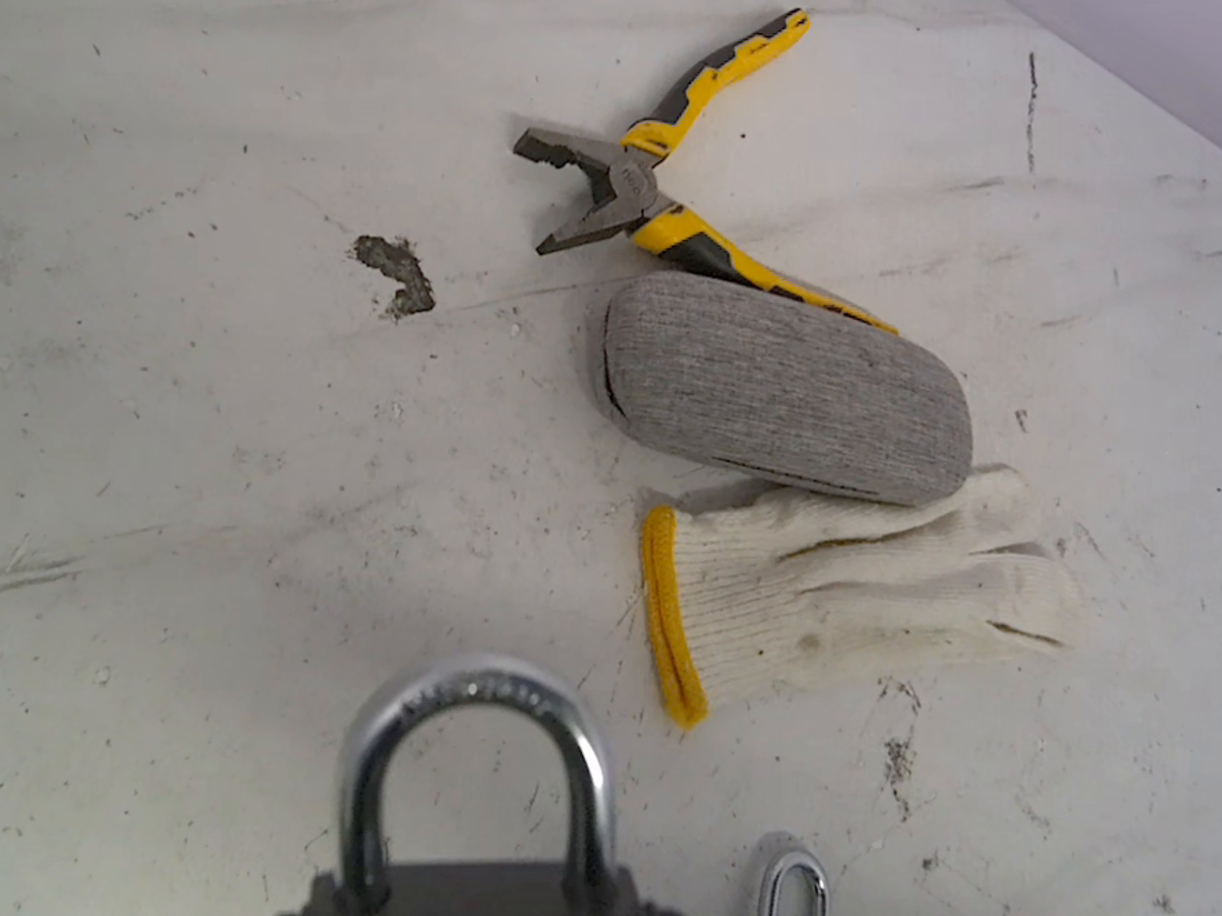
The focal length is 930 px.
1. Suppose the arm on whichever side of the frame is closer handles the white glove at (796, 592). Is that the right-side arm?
yes
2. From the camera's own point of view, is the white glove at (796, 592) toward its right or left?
right
